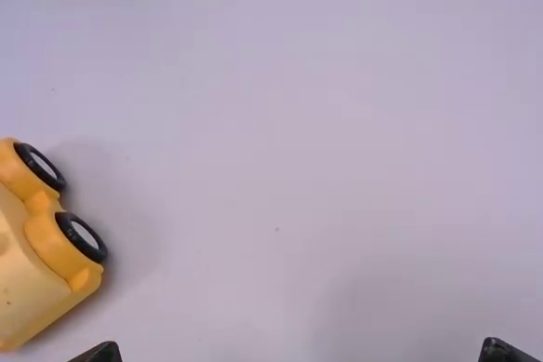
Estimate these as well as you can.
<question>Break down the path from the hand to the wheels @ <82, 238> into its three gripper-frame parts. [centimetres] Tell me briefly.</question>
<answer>9.3 centimetres to the left, 0.1 centimetres up and 6.6 centimetres forward, relative to the hand.</answer>
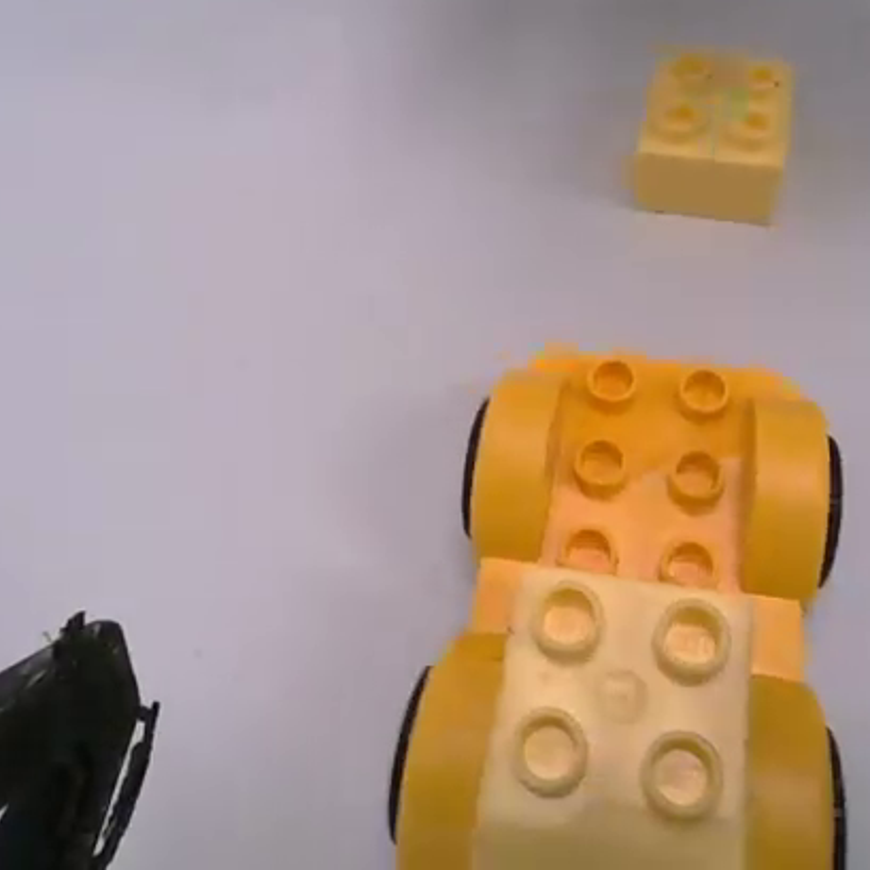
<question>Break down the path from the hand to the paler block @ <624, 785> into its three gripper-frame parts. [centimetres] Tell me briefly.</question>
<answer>1.1 centimetres to the right, 1.7 centimetres down and 0.2 centimetres back, relative to the hand.</answer>
